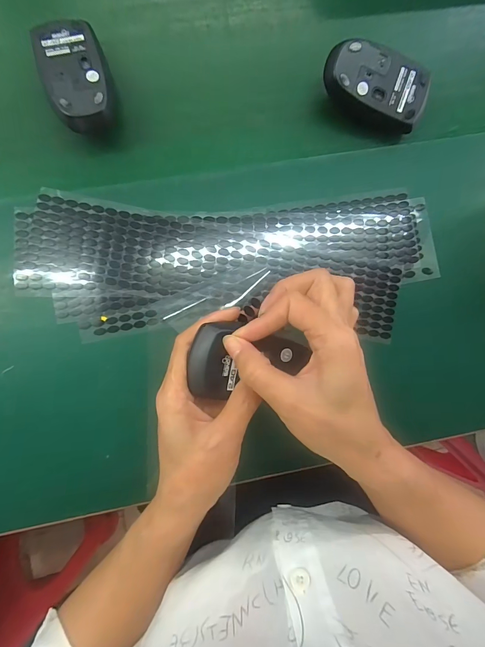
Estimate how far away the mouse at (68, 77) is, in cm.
29.4
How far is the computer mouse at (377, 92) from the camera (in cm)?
30.9
